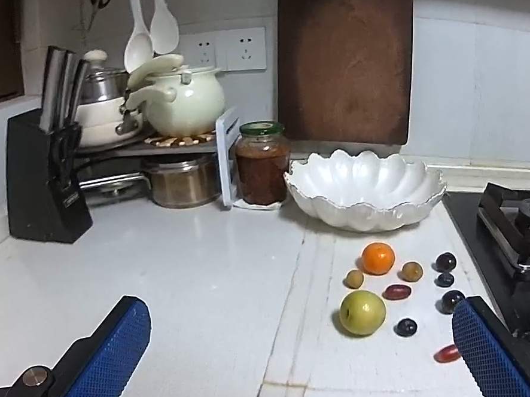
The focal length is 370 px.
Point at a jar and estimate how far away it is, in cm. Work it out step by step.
Location: (261, 163)
Opposite edges: (262, 121), (262, 207)
Size in the image = 207 - 121 = 86 px
Real size: about 16.0 cm
Depth = focal length * real size / size in the image = 370 * 16.0 / 86 = 68.8 cm
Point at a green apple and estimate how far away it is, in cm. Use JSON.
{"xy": [363, 312], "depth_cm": 36.1}
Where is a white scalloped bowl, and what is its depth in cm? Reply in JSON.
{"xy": [365, 189], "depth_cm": 73.6}
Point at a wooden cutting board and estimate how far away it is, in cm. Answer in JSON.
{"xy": [345, 50], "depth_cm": 68.2}
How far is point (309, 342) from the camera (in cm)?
36.7
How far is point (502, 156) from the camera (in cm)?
74.5
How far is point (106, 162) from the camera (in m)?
0.799
